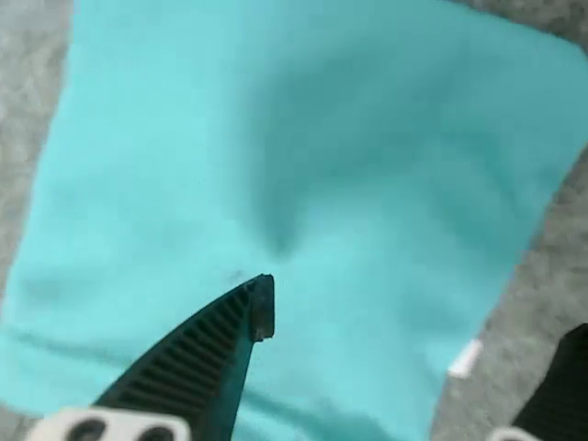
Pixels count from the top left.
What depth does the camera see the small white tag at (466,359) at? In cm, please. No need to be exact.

16 centimeters

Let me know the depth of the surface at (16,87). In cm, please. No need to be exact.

15 centimeters

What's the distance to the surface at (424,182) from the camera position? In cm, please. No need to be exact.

14 centimeters

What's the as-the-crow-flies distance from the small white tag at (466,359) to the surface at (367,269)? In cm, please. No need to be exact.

5 centimeters

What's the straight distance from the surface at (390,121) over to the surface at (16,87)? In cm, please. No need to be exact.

13 centimeters

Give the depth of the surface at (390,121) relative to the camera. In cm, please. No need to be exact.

14 centimeters

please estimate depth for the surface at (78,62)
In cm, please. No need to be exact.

15 centimeters

